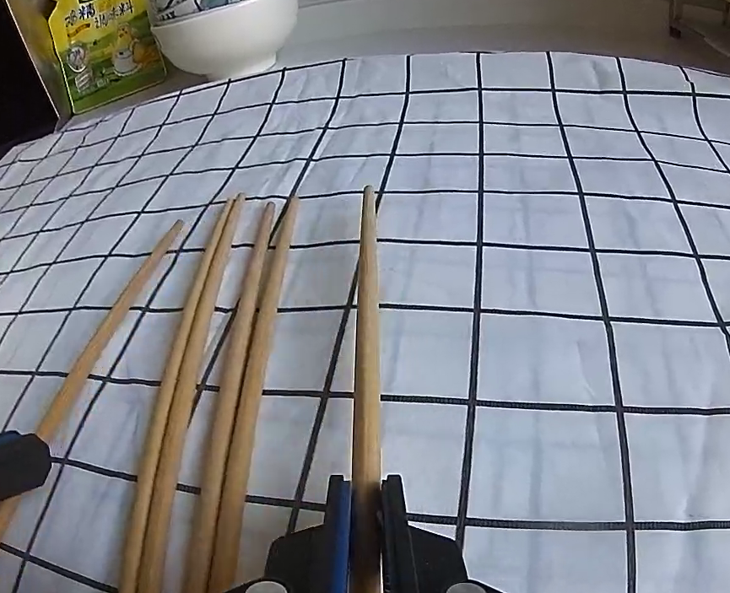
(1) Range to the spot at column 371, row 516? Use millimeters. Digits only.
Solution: 115
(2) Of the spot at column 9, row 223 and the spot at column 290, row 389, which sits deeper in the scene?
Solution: spot at column 9, row 223
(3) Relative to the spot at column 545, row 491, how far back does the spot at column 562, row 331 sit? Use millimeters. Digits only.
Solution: 40
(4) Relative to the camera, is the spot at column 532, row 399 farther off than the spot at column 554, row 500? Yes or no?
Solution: yes
